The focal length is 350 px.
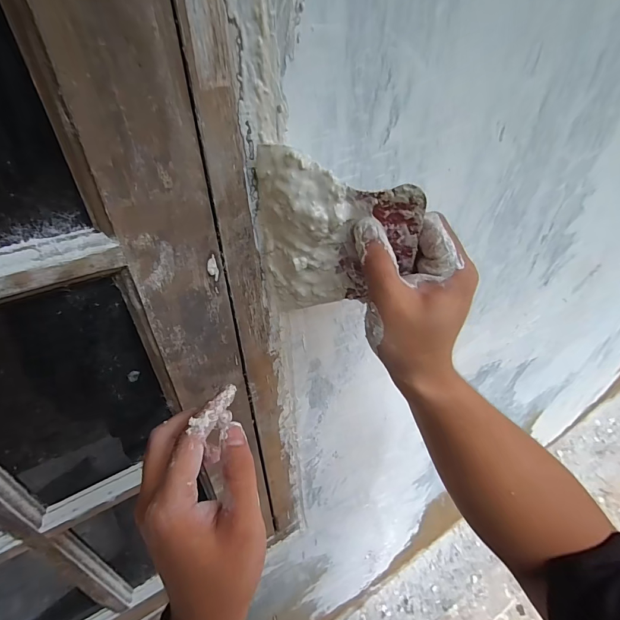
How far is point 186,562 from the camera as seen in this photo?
0.575 ft

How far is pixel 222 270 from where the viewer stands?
9.93 inches

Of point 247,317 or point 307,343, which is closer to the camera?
point 247,317

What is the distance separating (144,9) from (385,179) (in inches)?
7.54

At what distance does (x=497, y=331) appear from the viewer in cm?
57.7

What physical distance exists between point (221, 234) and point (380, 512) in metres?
0.733

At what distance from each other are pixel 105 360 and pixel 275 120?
8.14 inches

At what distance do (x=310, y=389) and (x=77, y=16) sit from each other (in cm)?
33.7

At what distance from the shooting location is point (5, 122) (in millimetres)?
160

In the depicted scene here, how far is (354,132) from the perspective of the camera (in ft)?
0.820

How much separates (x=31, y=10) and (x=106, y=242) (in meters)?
0.105

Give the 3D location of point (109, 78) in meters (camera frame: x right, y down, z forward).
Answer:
(-0.098, -0.113, 0.164)

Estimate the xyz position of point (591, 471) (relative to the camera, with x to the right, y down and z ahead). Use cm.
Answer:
(114.6, 66.3, 147.9)

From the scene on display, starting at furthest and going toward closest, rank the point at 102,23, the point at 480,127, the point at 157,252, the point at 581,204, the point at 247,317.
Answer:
the point at 581,204 → the point at 480,127 → the point at 247,317 → the point at 157,252 → the point at 102,23

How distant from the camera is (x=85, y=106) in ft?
0.538

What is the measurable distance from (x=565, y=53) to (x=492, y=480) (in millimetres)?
371

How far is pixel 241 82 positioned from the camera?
7.71 inches

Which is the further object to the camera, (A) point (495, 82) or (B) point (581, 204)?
(B) point (581, 204)

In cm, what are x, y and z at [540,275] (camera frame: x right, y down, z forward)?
(34.6, -5.2, 54.6)

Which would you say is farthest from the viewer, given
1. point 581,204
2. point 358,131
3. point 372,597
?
point 372,597

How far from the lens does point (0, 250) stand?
18.0 centimetres

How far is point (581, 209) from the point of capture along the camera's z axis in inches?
19.94

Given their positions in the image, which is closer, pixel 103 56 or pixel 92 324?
pixel 103 56
